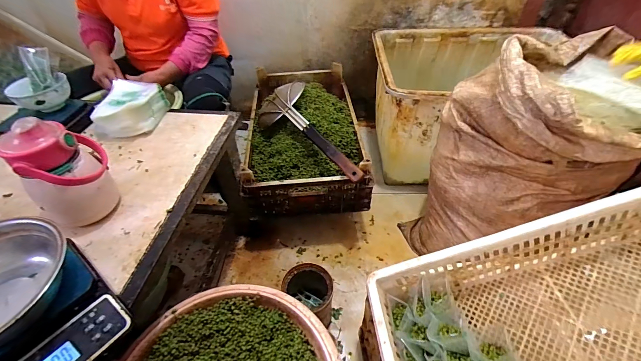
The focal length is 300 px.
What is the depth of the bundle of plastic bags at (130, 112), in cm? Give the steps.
Opposite edges: (94, 109), (170, 109)
Actual size ≈ 19.3 cm
Size in pixels = 170 - 94 = 76 px
Depth = focal length · actual size / size in pixels = 300 · 19.3 / 76 = 76.2 cm
